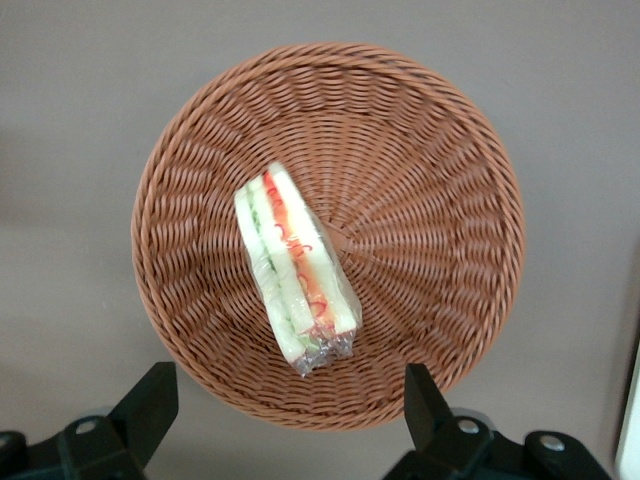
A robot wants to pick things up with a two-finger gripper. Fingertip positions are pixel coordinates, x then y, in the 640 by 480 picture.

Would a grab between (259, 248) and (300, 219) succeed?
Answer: No

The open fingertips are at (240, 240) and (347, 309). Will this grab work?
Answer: No

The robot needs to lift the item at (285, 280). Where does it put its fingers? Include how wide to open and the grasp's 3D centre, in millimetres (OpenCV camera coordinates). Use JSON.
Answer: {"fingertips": [[236, 298], [353, 251]], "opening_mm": 82, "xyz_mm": [-18, 19, 250]}

